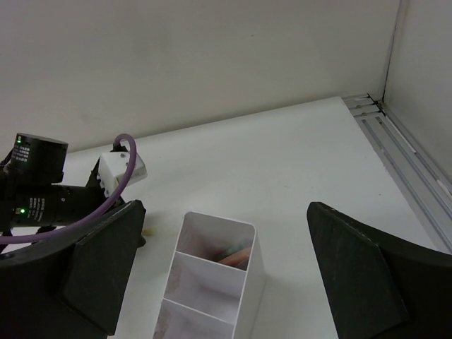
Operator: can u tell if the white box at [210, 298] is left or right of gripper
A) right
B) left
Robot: B
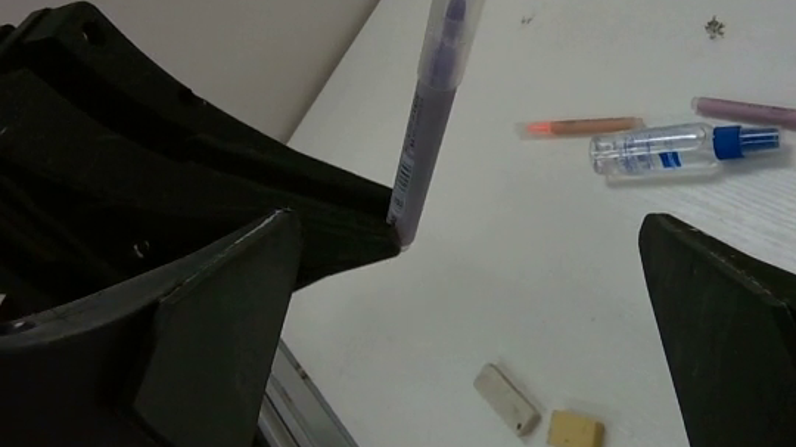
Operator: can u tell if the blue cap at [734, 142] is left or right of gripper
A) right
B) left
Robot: A
